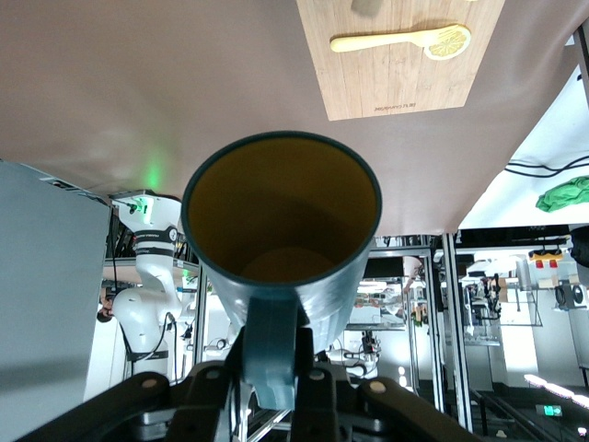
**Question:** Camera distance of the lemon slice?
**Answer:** about 47.0cm

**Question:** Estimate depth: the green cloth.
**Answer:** about 102.2cm

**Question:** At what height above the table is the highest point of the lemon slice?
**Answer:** about 2.0cm

